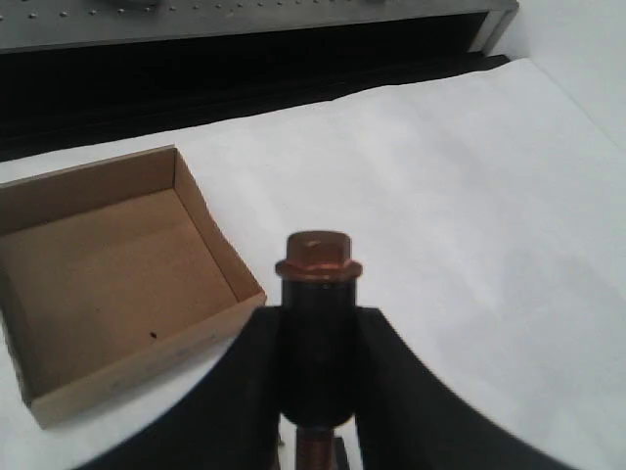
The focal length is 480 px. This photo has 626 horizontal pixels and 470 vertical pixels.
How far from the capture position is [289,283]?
108 mm

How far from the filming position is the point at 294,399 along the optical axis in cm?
10.8

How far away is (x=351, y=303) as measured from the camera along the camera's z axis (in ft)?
0.360

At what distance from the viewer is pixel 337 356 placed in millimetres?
106

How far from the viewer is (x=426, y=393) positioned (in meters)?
0.079

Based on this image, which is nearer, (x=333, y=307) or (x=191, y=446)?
(x=191, y=446)

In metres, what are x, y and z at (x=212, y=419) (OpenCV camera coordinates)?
(-0.015, 0.030, 0.070)

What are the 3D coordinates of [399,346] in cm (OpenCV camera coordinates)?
(1.7, 2.6, 9.5)

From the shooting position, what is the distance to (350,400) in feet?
0.358

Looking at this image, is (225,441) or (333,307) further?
(333,307)

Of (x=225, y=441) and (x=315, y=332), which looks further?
(x=315, y=332)

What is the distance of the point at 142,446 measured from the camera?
6.3 centimetres

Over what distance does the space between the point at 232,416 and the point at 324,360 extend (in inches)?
1.47

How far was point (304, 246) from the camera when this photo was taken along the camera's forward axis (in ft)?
0.355

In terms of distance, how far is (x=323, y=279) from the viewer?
10.6cm

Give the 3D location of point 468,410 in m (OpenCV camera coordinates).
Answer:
(0.023, 0.030, 0.074)

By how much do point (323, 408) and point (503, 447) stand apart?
2.04 inches

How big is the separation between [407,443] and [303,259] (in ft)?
0.165

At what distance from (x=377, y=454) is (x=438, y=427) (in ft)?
0.071
